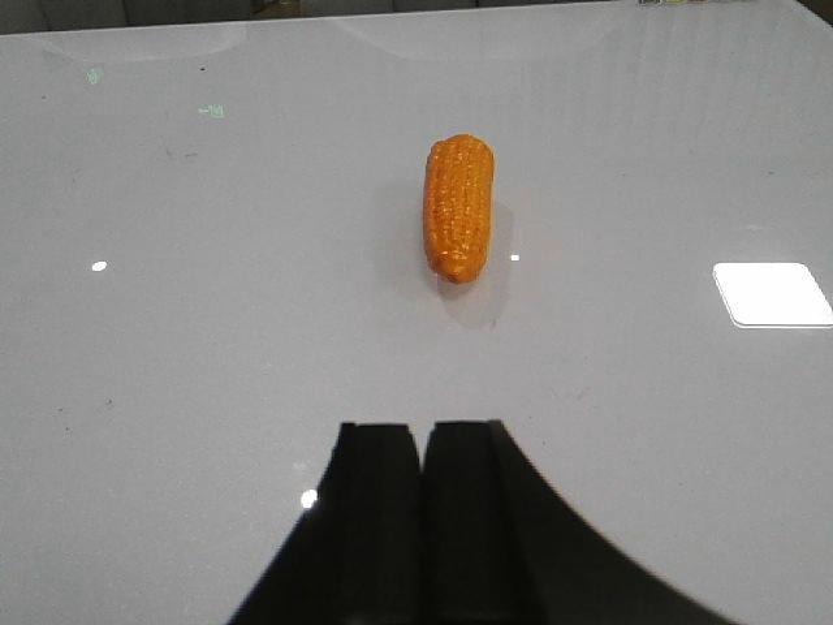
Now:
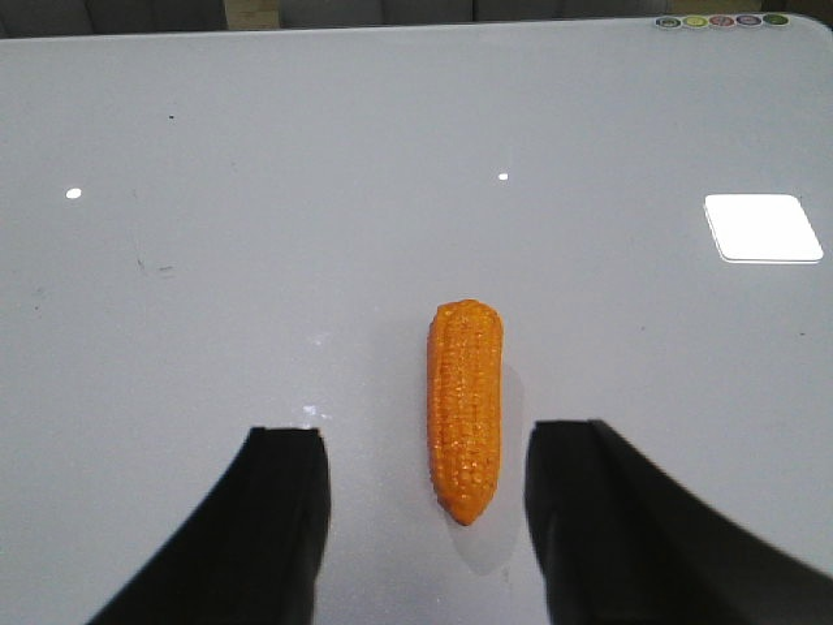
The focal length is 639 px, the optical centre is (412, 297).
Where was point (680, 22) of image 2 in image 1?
[659, 1]
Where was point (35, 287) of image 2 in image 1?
[73, 168]
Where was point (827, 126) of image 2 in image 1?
[794, 54]
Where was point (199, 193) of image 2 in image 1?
[224, 111]
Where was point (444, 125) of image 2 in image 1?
[446, 66]
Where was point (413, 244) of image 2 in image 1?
[415, 134]
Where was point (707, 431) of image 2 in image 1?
[685, 232]
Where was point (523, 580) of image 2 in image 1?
[511, 327]
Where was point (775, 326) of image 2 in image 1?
[748, 168]
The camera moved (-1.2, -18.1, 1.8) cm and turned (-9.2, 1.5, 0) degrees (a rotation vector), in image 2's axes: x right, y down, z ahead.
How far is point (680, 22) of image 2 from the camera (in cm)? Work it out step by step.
Same point in image 1: (659, 1)
Lens distortion: small
Corrected for the turn = (659, 1) rotated by (9.2, -1.5, 0) degrees = (662, -131)
Shift in y = -131 - 22 = -153 px
Pixels from centre = -131 - 297 = -428 px
Depth = (focal length · move down - pixels from centre · move ahead) / shift = (639 · (-18.1) - (-428) · 1.8) / (-153) = (-11565.9 - (-770.4)) / (-153) = -10795.5 / (-153) = 70.6 cm
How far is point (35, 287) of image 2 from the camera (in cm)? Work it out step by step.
Same point in image 1: (73, 168)
Lens distortion: small
Corrected for the turn = (73, 168) rotated by (9.2, -1.5, 0) degrees = (34, 54)
Shift in y = 54 - 287 = -233 px
Pixels from centre = 54 - 297 = -243 px
Depth = (focal length · move down - pixels from centre · move ahead) / shift = (639 · (-18.1) - (-243) · 1.8) / (-233) = (-11565.9 - (-437.4)) / (-233) = -11128.5 / (-233) = 47.8 cm
